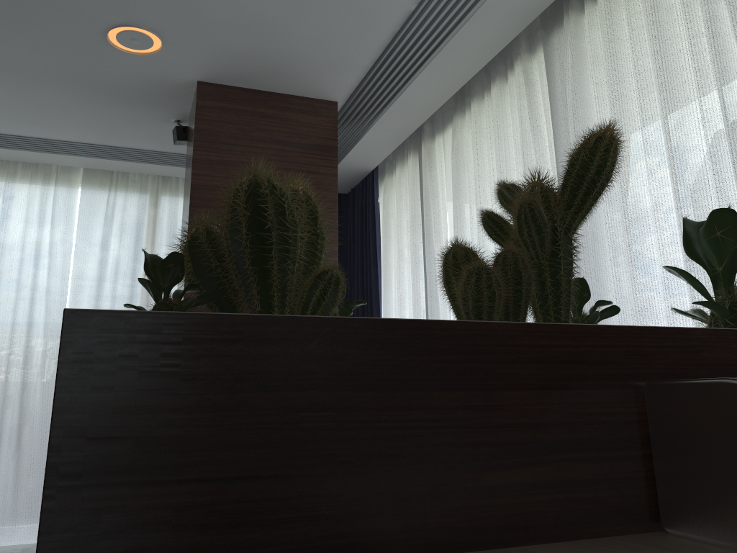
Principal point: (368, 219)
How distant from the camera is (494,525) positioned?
1.89 feet

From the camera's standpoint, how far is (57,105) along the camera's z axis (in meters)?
3.69

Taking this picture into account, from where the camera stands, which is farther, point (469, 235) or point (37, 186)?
point (37, 186)

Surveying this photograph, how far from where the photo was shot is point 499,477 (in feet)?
1.94

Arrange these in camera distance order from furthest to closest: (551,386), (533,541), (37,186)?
1. (37,186)
2. (551,386)
3. (533,541)

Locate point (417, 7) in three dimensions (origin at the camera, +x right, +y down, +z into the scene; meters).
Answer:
(0.22, -0.93, 2.80)

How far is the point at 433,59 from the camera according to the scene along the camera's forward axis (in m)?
3.25

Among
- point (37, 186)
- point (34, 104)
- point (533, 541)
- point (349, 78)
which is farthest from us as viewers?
point (37, 186)

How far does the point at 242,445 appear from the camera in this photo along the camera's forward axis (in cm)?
52

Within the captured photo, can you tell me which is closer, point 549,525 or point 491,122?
point 549,525

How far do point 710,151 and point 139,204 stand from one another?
392 centimetres

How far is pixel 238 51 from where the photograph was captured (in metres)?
3.14

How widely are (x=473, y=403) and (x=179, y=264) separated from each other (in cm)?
31

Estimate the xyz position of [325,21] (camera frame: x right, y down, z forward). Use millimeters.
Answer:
(-196, -906, 2905)

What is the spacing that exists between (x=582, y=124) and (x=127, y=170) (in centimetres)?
341

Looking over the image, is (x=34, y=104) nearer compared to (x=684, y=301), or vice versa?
(x=684, y=301)

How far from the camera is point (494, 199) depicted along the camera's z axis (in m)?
3.33

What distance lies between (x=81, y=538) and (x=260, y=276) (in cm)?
25

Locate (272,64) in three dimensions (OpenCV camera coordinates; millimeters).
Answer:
(-494, -799, 3272)

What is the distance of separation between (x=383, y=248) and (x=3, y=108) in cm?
256

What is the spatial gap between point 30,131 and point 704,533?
4318 mm

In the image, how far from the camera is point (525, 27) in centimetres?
297

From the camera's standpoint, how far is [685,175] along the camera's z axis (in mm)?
2114
